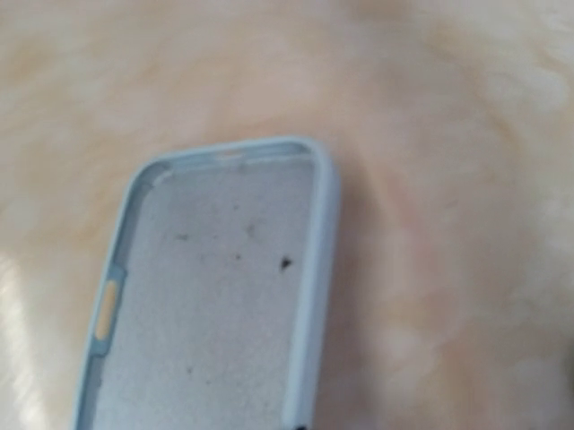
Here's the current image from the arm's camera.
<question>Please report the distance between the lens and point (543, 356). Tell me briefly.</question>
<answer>6.1 inches from the camera.</answer>
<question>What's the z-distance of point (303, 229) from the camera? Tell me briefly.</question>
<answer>Looks like 5.3 inches.</answer>
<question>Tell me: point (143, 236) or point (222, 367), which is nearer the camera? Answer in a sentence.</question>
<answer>Point (222, 367) is closer.</answer>
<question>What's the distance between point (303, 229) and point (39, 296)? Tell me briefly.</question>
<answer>About 3.7 inches apart.</answer>
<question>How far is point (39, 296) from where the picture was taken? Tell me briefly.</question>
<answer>Maybe 5.7 inches.</answer>
